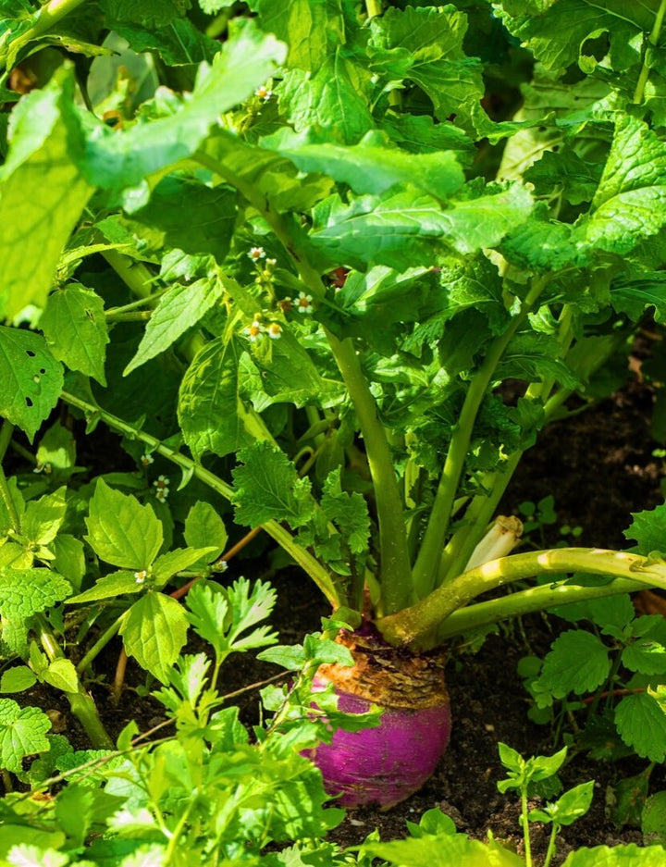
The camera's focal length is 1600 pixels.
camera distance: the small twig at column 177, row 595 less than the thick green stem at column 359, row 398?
no
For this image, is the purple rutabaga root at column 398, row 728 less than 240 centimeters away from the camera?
yes
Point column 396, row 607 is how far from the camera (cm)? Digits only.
114.6
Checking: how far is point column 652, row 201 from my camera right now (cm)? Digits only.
97.3
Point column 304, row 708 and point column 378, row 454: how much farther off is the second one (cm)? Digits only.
14.0
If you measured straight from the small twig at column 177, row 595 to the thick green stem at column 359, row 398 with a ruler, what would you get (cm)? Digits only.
26.9
